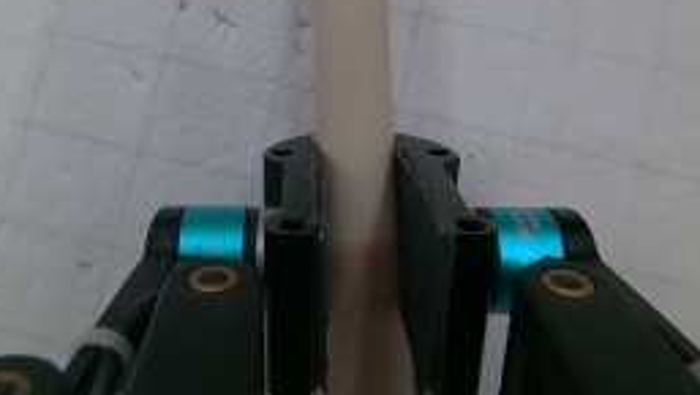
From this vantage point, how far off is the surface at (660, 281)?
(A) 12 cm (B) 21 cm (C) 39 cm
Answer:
A
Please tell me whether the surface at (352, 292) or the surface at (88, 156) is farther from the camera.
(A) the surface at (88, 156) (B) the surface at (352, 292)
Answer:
A
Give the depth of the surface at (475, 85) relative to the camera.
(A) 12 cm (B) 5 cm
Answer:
A
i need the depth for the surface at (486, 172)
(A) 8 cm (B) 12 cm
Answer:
B
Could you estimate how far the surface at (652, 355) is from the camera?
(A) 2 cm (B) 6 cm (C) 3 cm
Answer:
B
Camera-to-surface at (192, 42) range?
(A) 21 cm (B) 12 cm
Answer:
B
